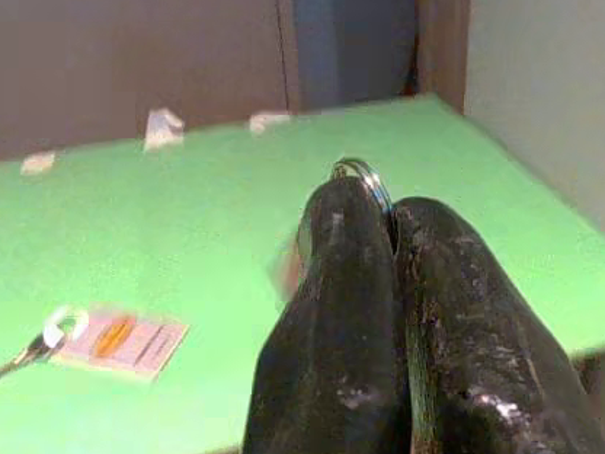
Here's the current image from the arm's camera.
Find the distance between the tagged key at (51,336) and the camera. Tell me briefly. The distance between the lens and the tagged key at (51,336) is 44.9 centimetres.
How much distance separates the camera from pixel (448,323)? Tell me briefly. From where the picture was taken, pixel (448,323) is about 6.4 centimetres away.
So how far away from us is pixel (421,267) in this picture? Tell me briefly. Along the camera's viewing axis, pixel (421,267) is 7.3 centimetres out.
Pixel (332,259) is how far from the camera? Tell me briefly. The range from the camera to pixel (332,259) is 7.2 centimetres.
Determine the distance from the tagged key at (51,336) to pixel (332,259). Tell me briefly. Measured point to point, the tagged key at (51,336) and pixel (332,259) are 42.7 centimetres apart.
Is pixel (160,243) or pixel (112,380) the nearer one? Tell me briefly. Measured from the camera, the closer of pixel (160,243) and pixel (112,380) is pixel (112,380).
